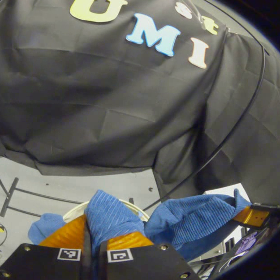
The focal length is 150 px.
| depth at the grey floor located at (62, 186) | 83.0cm |
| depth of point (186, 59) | 82.1cm |
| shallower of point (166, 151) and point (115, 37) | point (115, 37) |
